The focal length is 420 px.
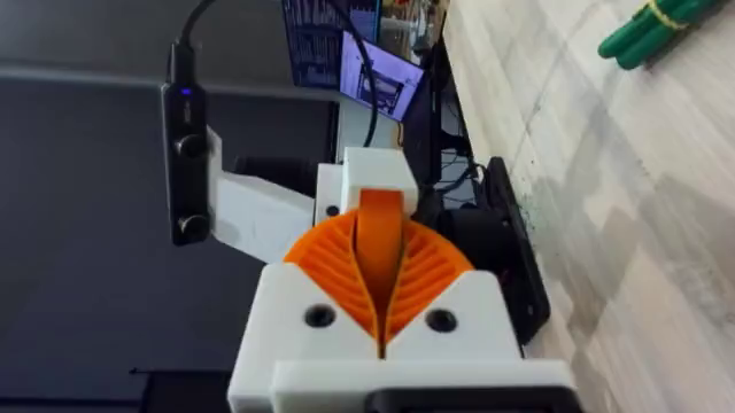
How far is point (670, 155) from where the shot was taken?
23.2 cm

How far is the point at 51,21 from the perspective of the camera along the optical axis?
274.1 centimetres

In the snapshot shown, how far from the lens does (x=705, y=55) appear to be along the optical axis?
0.696 ft

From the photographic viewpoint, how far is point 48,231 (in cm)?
237.9

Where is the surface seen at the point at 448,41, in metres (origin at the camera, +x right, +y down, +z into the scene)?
(0.138, -0.288, 0.760)

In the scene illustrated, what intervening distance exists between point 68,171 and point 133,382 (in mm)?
1445

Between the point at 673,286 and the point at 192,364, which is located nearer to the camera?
the point at 673,286

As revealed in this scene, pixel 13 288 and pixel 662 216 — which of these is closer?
pixel 662 216

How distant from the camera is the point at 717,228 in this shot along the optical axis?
0.201m

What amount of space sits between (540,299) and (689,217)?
159 mm

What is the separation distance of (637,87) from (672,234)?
0.095 metres

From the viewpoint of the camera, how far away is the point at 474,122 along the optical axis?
0.580 metres

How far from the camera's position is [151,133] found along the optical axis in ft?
9.328

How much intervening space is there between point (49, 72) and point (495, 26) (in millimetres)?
3537

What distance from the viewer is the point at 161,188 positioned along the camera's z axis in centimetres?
260.5

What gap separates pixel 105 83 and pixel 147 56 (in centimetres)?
42.8

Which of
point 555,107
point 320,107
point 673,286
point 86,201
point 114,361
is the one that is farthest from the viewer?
point 320,107

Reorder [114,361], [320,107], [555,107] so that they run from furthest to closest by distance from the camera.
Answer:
[320,107], [114,361], [555,107]

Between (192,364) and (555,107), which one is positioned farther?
(192,364)

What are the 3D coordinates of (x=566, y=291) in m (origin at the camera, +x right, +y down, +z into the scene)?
(0.152, 0.072, 0.327)

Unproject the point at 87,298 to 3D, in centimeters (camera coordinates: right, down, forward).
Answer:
(-148.2, 51.5, 218.2)

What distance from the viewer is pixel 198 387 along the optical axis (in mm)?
1716

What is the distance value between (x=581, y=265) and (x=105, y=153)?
307.8 centimetres
